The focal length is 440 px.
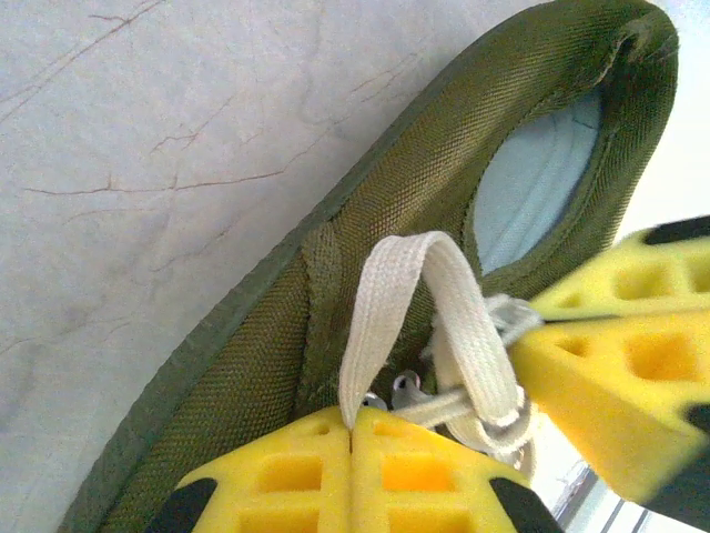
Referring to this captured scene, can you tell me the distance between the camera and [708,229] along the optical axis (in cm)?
9.2

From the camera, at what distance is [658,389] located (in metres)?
0.076

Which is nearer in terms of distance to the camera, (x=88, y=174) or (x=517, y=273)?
(x=88, y=174)

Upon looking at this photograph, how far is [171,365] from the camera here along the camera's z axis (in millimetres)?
107

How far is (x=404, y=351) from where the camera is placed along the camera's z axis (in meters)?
0.106

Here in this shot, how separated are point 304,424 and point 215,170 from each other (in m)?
0.070

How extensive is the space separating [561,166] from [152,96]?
0.491 feet

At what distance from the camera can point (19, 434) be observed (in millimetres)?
95

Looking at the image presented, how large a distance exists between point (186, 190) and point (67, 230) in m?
0.029

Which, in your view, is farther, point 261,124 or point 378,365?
point 261,124

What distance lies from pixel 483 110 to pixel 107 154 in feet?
0.322

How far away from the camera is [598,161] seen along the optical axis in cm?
17.4

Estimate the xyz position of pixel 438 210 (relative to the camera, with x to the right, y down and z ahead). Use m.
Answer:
(0.025, -0.016, 0.120)

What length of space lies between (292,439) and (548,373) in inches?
2.17

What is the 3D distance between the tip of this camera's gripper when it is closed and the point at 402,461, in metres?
0.023

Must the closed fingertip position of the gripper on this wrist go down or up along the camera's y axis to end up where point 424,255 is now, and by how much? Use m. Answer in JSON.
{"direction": "up", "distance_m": 0.037}

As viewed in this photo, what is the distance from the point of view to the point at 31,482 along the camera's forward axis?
0.318 feet

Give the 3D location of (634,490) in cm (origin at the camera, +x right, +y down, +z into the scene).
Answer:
(5.6, 4.3, 8.4)

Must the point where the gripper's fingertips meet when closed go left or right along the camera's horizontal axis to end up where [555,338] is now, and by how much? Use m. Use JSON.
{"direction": "right", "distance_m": 0.043}

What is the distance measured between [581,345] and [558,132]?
116mm

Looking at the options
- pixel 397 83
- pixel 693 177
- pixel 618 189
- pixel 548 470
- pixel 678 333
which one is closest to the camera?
pixel 678 333

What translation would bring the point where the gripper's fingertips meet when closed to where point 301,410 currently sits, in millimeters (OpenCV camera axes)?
(-12, -3, 7)

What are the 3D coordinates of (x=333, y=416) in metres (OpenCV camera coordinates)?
(-0.003, 0.029, 0.085)

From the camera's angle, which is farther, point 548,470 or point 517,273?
point 548,470

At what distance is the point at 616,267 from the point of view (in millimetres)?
97

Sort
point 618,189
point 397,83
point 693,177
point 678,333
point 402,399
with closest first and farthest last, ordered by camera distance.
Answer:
1. point 678,333
2. point 402,399
3. point 397,83
4. point 618,189
5. point 693,177

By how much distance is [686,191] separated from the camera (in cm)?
27.3
